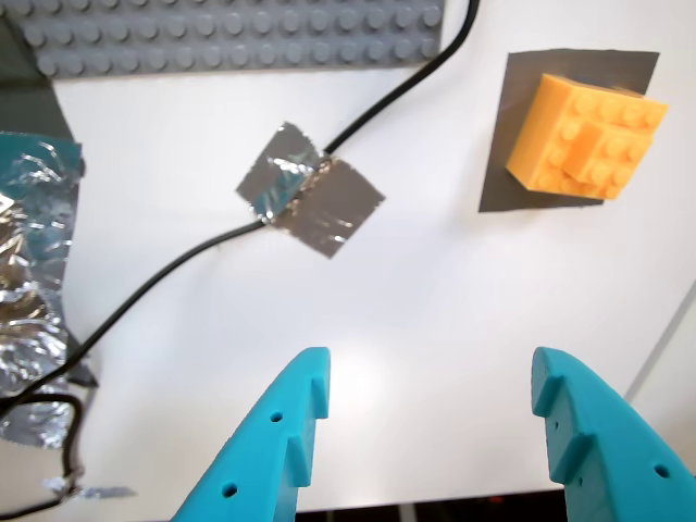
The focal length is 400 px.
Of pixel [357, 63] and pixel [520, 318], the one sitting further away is pixel [520, 318].
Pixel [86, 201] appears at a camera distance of 142 mm.
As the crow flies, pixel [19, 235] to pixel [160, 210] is 53 mm.
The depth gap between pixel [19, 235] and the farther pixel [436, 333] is 37 mm.
